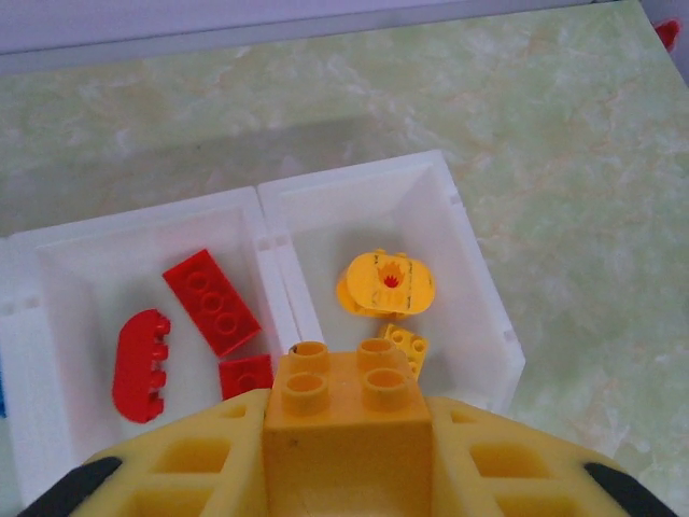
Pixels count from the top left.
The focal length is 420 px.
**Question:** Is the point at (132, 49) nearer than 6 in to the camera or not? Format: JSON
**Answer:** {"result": false}

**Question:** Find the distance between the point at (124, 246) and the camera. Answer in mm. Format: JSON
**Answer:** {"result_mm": 230}

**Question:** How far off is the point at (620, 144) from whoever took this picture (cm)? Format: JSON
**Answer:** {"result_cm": 42.0}

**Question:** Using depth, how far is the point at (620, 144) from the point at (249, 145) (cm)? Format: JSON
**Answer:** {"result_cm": 36.4}

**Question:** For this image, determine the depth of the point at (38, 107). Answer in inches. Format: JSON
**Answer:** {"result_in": 11.8}

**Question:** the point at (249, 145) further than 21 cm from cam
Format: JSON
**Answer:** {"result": true}

